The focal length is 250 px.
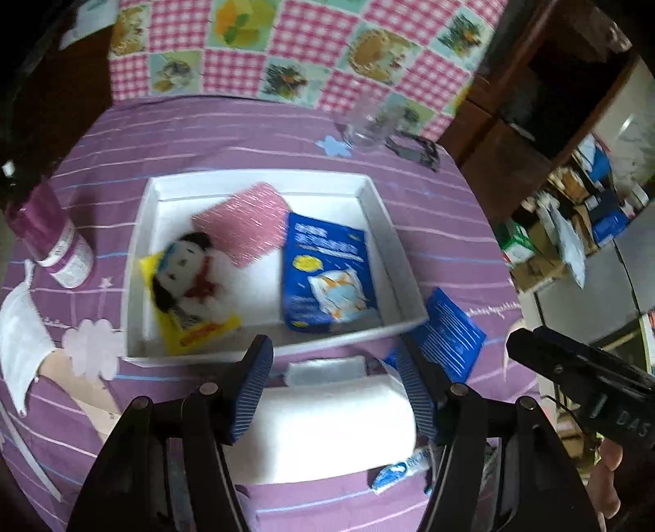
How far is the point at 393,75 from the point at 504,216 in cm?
71.9

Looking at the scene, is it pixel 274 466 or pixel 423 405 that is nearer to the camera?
pixel 423 405

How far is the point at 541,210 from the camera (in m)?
0.86

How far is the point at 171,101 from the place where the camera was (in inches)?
13.43

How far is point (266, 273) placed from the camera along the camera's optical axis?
24.0 cm

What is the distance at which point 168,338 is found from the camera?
16.7 cm

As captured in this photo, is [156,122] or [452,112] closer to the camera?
[156,122]

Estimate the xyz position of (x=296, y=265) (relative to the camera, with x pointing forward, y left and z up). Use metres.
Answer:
(0.232, 0.035, 0.008)

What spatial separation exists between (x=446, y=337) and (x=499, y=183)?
65.2 centimetres

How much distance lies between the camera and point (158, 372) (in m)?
0.17

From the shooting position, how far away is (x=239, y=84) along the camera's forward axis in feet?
1.18

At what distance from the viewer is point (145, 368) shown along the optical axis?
163 millimetres

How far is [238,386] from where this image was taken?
0.08 metres

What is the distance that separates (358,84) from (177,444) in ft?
1.93

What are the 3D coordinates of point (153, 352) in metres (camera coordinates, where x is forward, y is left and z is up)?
(0.171, 0.158, -0.068)

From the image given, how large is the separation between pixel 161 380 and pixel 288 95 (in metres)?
0.51

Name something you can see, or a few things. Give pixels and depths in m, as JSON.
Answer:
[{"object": "white tray", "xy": [380, 213], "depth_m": 0.284}, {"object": "blue eye-mask packet", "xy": [327, 270], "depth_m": 0.245}, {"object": "pink sponge", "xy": [245, 221], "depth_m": 0.237}, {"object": "soft white roll", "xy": [327, 429], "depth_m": 0.137}, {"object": "plush doll", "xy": [188, 270], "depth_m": 0.164}]
